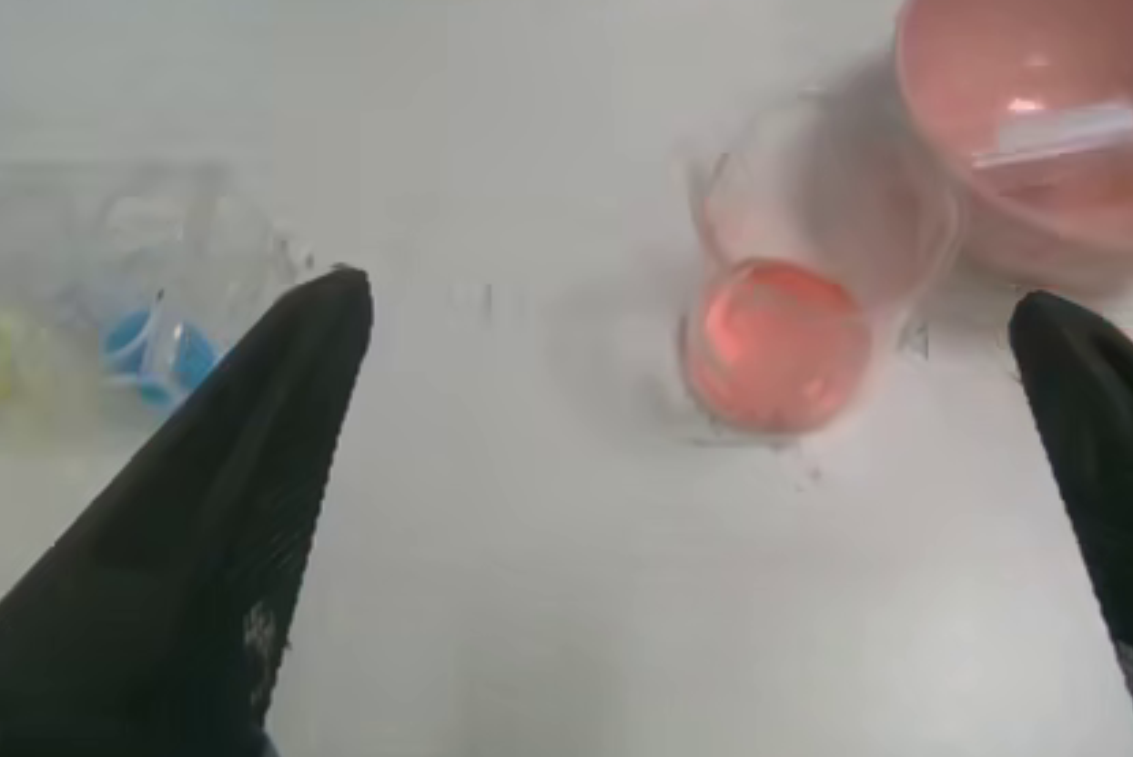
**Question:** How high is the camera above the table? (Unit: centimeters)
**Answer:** 32.0

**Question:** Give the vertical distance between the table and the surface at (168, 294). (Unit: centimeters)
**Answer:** 5.4

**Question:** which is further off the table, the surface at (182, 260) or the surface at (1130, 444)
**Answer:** surface at (1130, 444)

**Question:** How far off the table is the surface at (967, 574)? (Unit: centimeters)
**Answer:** 0.0

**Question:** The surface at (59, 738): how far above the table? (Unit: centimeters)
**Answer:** 25.2

